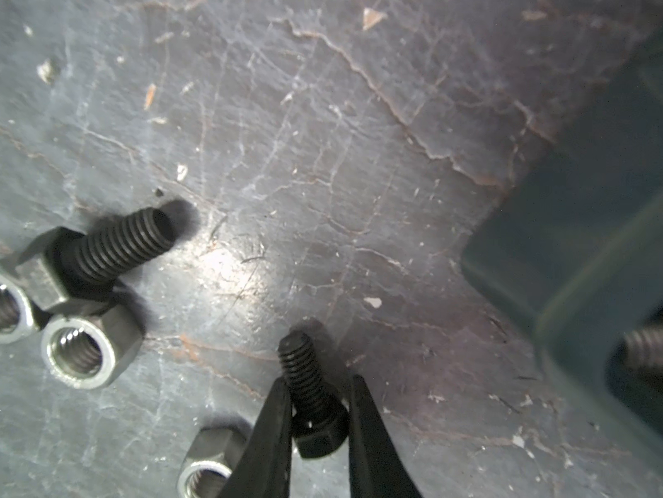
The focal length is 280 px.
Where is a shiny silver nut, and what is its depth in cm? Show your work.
Pixel: (88, 346)
Endpoints: (86, 316), (99, 387)
Size in the image = √((99 − 86)² + (387 − 316)²) = 72 px
Physical size ≈ 2.2 cm
Depth = focal length × physical size / size in the image = 280 × 2.2 / 72 = 8.6 cm
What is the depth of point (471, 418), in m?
0.097
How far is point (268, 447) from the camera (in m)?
0.068
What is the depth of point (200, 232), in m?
0.089
